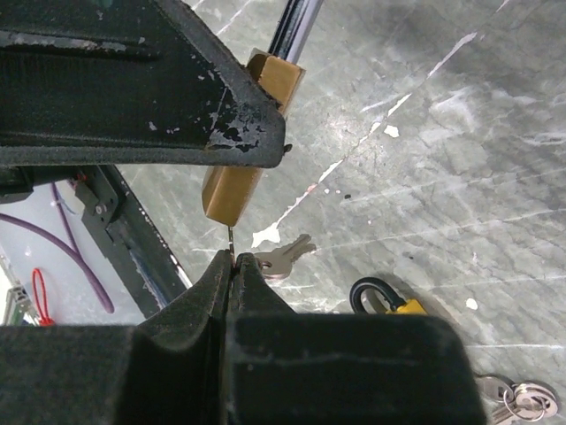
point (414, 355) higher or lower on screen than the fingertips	Lower
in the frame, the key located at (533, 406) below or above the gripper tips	Below
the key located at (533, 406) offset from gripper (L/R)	Right 16.8 centimetres
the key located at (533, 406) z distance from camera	21.9 centimetres
